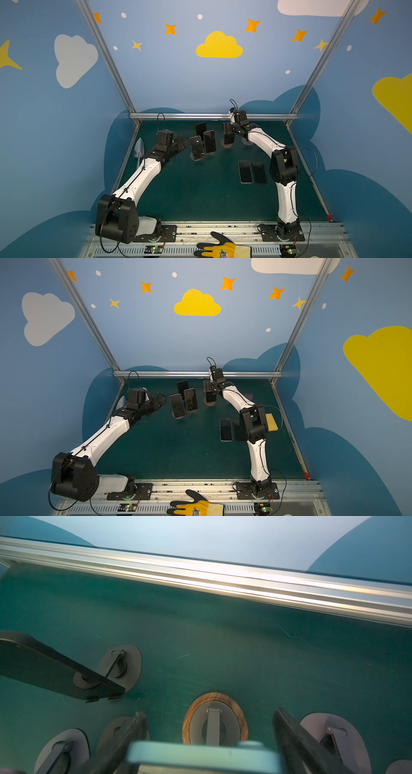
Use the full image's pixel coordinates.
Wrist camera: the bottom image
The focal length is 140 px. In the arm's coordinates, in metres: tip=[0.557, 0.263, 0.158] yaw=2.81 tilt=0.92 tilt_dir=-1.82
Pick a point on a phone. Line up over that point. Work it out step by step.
Phone: pixel (201, 754)
Where the gripper would land: (215, 713)
Offset right in the picture ≈ 0.003 m
Offset up in the picture ≈ -0.011 m
Picture right, in the arm's axes = (cos(yaw), sin(yaw)) = (cos(2.81), sin(2.81)) = (-0.946, 0.326)
Picture up, in the arm's axes = (-sin(yaw), cos(yaw)) = (-0.326, -0.946)
Move = offset right × picture right + offset up × picture up = 0.003 × (-0.946, 0.326) + (-0.011) × (-0.326, -0.946) = (0.001, 0.011) m
Target = tip + move = (0.557, 0.263) + (0.001, 0.011) = (0.558, 0.274) m
Length of the move = √(0.001² + 0.011²) = 0.011 m
Lined up to begin with (within 0.02 m)? 0.011 < 0.02, so yes
